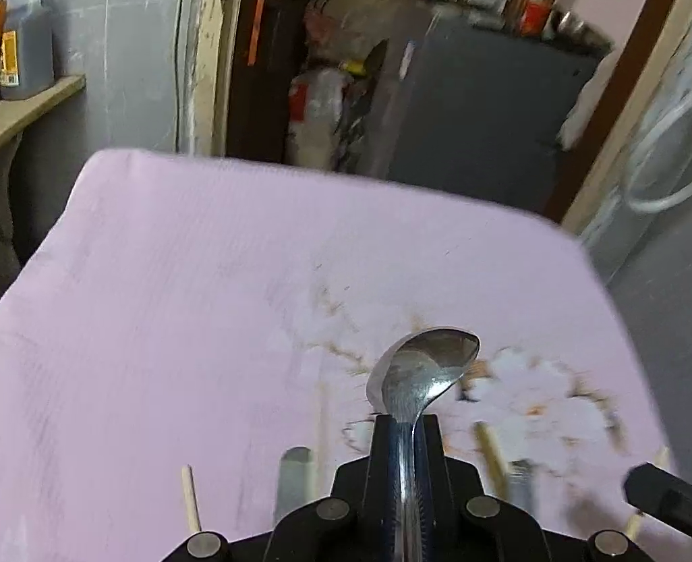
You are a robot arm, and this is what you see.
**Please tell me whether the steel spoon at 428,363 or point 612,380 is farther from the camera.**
point 612,380

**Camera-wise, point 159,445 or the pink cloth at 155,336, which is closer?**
point 159,445

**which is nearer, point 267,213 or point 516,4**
point 267,213

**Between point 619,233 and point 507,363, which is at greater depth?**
point 619,233

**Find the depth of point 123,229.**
28.1 cm

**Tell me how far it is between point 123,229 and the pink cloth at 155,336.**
10.4 cm

